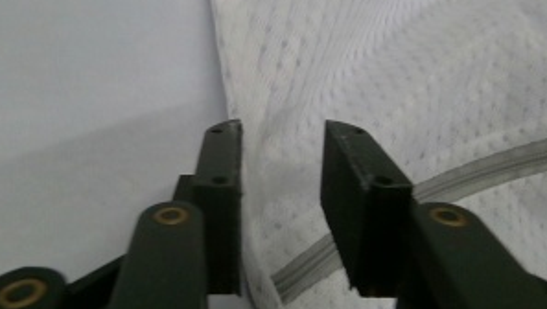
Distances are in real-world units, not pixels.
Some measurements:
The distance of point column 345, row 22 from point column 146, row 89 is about 9 centimeters.
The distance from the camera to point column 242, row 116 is 12 centimeters.
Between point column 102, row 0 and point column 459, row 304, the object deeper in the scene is point column 102, row 0.
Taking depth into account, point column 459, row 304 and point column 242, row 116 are 8 centimeters apart.
